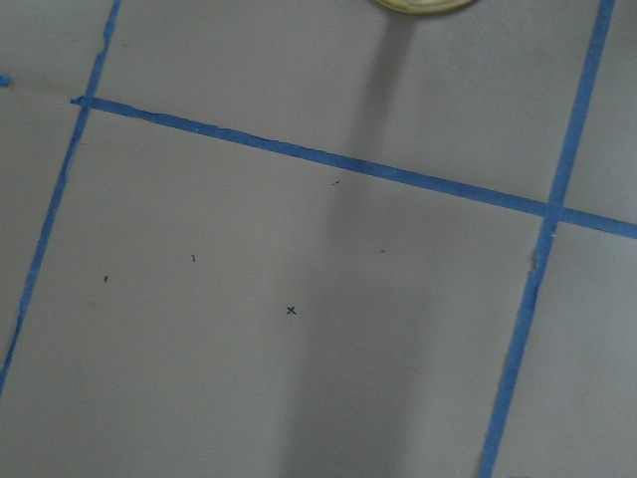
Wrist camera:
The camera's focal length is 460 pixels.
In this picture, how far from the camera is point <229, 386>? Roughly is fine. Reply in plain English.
0.37 metres.
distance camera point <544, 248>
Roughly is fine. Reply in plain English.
0.33 metres or so.
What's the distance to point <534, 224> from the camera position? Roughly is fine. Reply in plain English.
The camera is 0.33 metres from point <534, 224>.
